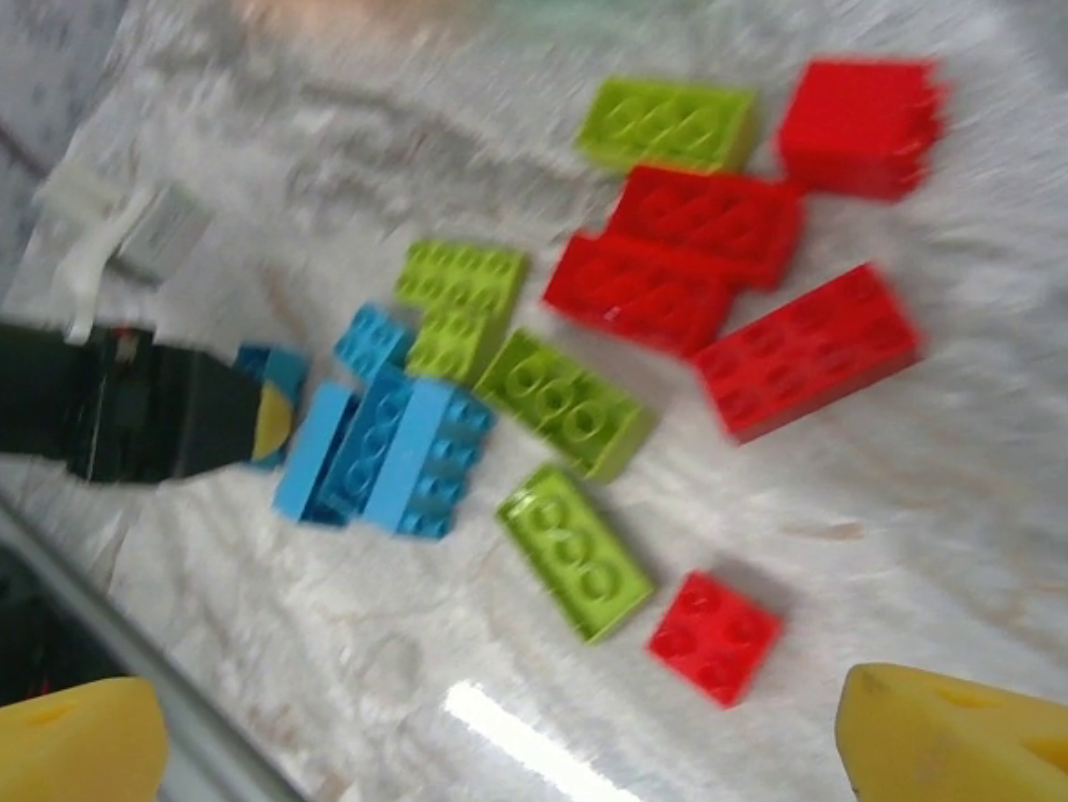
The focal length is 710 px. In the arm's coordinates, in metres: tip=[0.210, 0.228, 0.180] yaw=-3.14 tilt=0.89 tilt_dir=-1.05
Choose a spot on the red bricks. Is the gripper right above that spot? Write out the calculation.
Red bricks: at (708, 227)
Going straight down, the gripper lands at: (756, 671)
Gap right in the picture: about 0.003 m
Gap up in the picture: about 0.149 m
Picture right, in the arm's axes = (cos(yaw), sin(yaw)) = (cos(-3.14), sin(-3.14)) = (-1.000, -0.002)
Picture up, in the arm's axes = (-sin(yaw), cos(yaw)) = (0.002, -1.000)
Move = gap right * picture right + gap up * picture up = 0.003 * (-1.000, -0.002) + 0.149 * (0.002, -1.000) = (-0.003, -0.149) m
Goal = tip + move = (0.210, 0.228) + (-0.003, -0.149) = (0.207, 0.079) m
Length of the move = sqrt((-0.003)^2 + (-0.149)^2) = 0.149 m
Lined up (within 0.02 m)? 0.149 >= 0.02, so no
